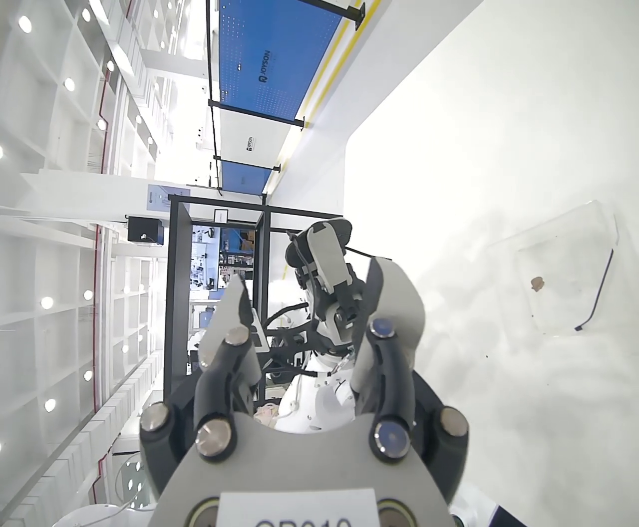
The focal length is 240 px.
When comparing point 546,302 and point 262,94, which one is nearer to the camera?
point 546,302

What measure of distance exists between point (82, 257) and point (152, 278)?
126.5 cm

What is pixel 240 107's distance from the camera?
2.426 meters

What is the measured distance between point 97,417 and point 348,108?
5.049 meters

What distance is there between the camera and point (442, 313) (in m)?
0.329

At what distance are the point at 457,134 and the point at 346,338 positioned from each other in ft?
1.031

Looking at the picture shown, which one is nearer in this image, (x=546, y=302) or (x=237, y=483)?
(x=237, y=483)

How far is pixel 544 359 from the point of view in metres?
0.213

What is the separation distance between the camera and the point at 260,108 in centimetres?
243.6

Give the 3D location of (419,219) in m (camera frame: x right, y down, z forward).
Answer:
(0.166, -0.068, 0.377)

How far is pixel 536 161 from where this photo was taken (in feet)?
0.734

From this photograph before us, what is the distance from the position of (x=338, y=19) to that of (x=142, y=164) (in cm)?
392.9

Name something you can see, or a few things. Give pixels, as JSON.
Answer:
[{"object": "clear plastic bag", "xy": [563, 269]}]

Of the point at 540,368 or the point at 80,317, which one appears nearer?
the point at 540,368

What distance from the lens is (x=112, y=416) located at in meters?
3.301

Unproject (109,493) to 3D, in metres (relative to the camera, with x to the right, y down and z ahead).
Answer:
(-3.075, 3.421, 3.174)

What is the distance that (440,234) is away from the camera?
336 millimetres

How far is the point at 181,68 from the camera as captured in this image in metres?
3.328
